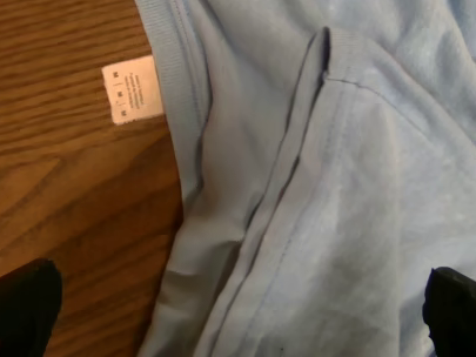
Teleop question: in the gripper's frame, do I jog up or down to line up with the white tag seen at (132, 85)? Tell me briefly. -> It's up in the gripper's frame.
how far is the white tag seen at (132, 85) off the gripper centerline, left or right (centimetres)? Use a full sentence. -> The left/right displacement of the white tag seen at (132, 85) relative to the tool tip is 4.9 centimetres to the left.
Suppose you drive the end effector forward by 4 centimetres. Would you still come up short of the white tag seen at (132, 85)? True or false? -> true
